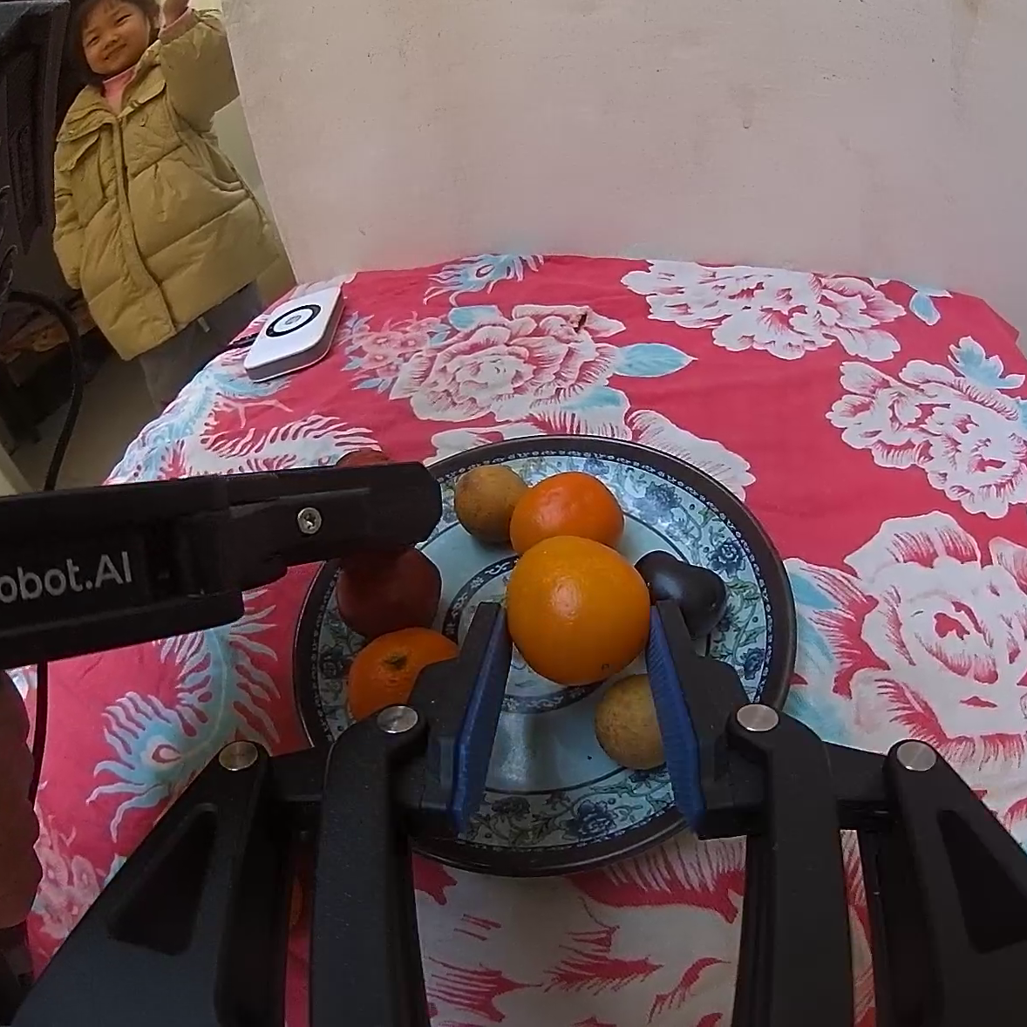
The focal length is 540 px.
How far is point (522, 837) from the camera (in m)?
0.105
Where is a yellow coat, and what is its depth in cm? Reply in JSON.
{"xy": [160, 234], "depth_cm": 56.8}
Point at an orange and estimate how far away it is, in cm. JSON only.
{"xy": [577, 603], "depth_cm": 10.7}
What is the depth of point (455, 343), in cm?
29.1
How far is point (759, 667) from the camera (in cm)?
13.0
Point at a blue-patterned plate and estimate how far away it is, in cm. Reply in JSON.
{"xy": [562, 808], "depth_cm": 11.3}
